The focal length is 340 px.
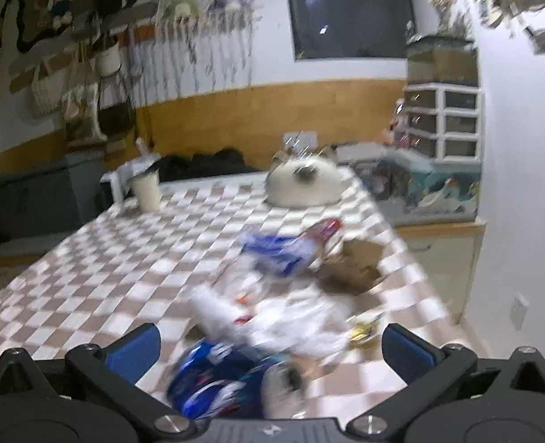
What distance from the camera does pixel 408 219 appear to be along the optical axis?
1205 millimetres

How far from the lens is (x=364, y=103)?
63.31 inches

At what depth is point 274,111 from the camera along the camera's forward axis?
5.425 ft

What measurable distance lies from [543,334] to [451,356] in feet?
3.462

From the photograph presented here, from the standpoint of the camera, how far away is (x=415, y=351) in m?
0.101

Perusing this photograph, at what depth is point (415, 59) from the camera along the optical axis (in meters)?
1.192

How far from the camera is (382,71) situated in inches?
61.55

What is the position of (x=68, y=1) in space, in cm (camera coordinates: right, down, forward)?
(-121.5, -136.5, 141.8)

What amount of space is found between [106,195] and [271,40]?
116.0 cm

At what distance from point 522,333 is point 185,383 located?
112.7 centimetres

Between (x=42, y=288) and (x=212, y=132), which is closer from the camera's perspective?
(x=42, y=288)

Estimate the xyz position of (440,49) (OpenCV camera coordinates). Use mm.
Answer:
(617, -648, 1010)

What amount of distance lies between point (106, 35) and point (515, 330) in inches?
92.22

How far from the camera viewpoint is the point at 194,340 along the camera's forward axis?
34.5 cm

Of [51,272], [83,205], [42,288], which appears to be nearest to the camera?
[42,288]

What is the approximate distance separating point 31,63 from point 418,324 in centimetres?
242.2

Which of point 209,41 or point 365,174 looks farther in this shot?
point 209,41

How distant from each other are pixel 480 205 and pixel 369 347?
116.8 cm

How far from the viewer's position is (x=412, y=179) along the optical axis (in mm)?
1184

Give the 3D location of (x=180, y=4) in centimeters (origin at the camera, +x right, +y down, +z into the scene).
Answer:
(-47.0, -114.5, 143.8)

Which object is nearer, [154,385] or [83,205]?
[154,385]

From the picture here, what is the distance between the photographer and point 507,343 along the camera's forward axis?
0.935m

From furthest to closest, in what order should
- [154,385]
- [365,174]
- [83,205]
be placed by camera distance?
[83,205]
[365,174]
[154,385]
